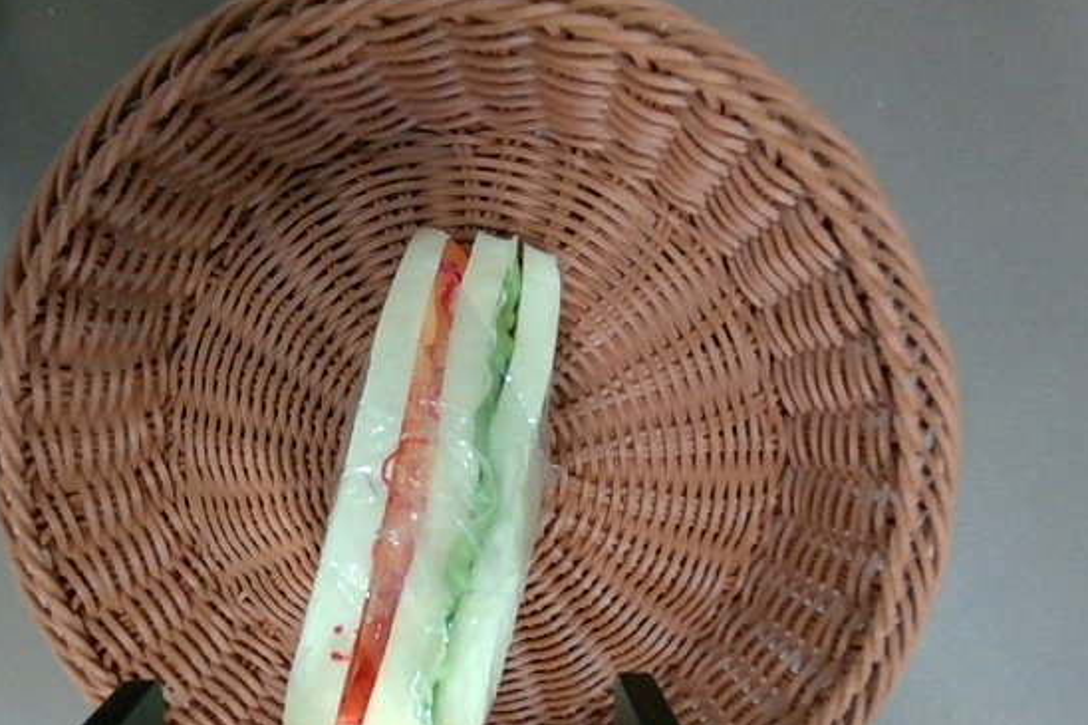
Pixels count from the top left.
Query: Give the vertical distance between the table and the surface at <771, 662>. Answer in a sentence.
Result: It's 3.5 centimetres up.
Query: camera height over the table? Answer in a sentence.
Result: It's 27.3 centimetres up.
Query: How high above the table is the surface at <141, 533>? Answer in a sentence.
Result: It's 2.6 centimetres up.
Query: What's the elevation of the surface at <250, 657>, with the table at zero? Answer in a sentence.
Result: Its height is 1.9 centimetres.
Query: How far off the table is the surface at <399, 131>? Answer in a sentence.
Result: Its height is 1.8 centimetres.
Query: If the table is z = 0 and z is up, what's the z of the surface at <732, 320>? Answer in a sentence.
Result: Its height is 1.6 centimetres.
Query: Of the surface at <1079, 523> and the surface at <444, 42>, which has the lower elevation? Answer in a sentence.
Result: It's the surface at <1079, 523>.
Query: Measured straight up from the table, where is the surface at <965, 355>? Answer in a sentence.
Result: Its height is 0.0 centimetres.
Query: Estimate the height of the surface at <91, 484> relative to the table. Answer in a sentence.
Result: It's 3.6 centimetres up.
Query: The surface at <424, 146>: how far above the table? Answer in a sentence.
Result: Its height is 1.7 centimetres.
